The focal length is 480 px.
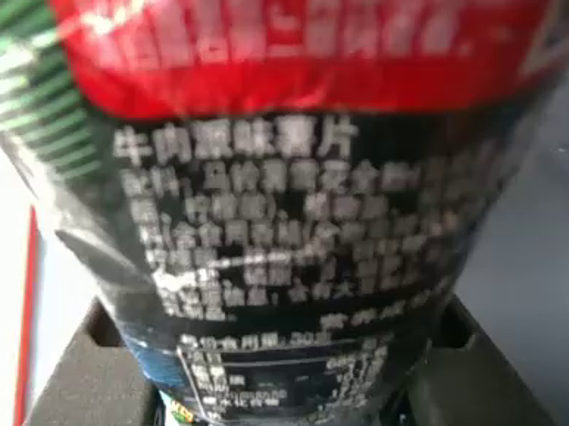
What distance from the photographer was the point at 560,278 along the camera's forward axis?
25.5 cm

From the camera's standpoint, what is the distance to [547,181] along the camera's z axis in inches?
11.28

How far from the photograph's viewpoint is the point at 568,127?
0.980 ft

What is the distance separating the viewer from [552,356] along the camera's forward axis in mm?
234

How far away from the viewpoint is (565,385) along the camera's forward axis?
0.226 m

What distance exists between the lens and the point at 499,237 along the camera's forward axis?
0.277 m

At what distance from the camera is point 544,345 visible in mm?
238

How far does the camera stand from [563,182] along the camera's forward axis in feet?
0.930

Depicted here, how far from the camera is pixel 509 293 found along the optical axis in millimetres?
255
